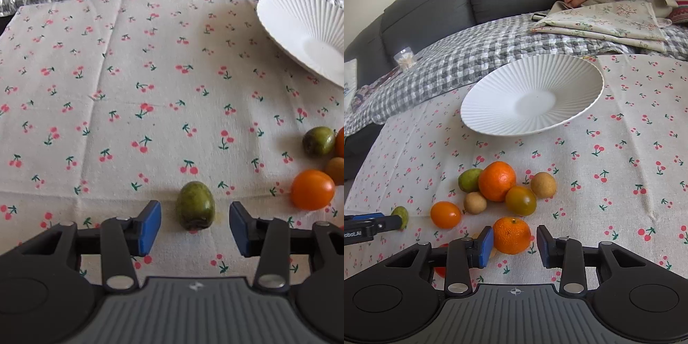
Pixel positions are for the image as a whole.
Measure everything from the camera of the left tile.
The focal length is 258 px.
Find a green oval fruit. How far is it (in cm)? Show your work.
Location: (195, 206)
Edge pixels: (191, 181), (198, 229)
Apparent size = sqrt((198 - 191)^2 + (229 - 181)^2) = 49 px
Physical size: about 3.3 cm
Distance = focal length * physical size / apparent size = 258 * 3.3 / 49 = 17.4 cm
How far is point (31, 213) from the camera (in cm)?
16.9
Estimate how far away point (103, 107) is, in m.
0.227
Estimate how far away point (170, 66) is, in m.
0.262
